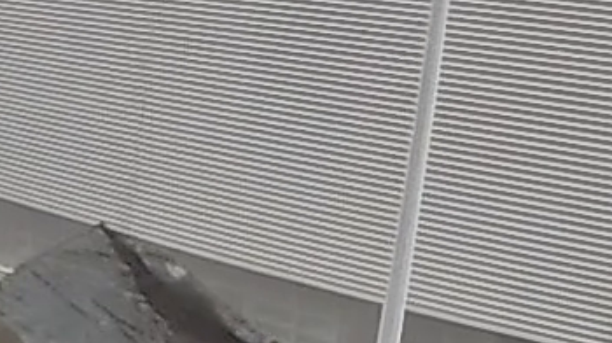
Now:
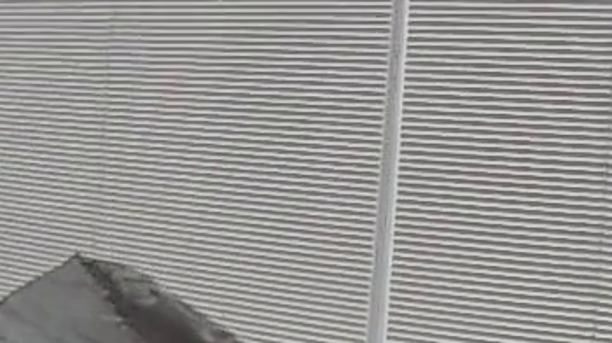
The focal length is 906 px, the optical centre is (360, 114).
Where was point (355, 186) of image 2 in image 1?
[373, 90]
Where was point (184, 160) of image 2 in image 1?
[214, 55]
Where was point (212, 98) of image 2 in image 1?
out of view
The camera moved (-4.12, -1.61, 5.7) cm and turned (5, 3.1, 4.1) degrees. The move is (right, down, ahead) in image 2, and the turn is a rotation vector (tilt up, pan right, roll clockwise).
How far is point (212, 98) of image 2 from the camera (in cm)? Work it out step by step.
Match in image 1: out of view, so can't triangulate
Depth by eye ≈ 121.4 cm
